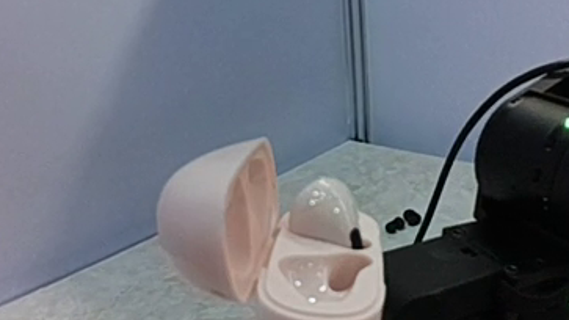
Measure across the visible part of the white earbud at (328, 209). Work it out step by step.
Actual span ≈ 1.2 cm
Edge pixels: (296, 201), (358, 218)
Span in pixels = √((358 - 296)² + (218 - 201)²) = 64 px
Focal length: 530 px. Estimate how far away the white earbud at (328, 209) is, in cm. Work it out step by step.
Distance from the camera = focal length × actual span / span in pixels = 530 × 1.2 / 64 = 9.9 cm
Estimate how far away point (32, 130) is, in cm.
58.0
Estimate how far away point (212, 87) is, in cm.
79.8
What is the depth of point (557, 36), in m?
0.806
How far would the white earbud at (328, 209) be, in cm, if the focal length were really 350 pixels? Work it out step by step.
Distance from the camera = focal length × actual span / span in pixels = 350 × 1.2 / 64 = 6.6 cm
